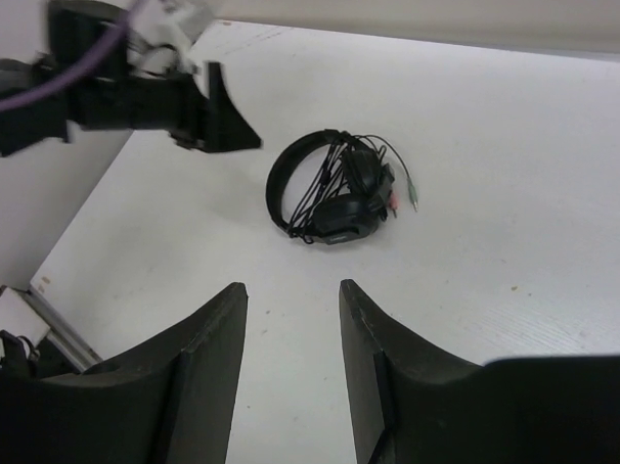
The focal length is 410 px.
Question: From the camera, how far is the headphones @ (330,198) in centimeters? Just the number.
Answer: 51.6

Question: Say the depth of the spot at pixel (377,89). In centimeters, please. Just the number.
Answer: 64.3

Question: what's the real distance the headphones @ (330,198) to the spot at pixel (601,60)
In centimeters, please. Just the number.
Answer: 38.6

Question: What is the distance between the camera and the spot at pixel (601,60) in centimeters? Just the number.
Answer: 51.4

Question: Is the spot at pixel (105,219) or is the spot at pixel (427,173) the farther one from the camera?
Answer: spot at pixel (105,219)

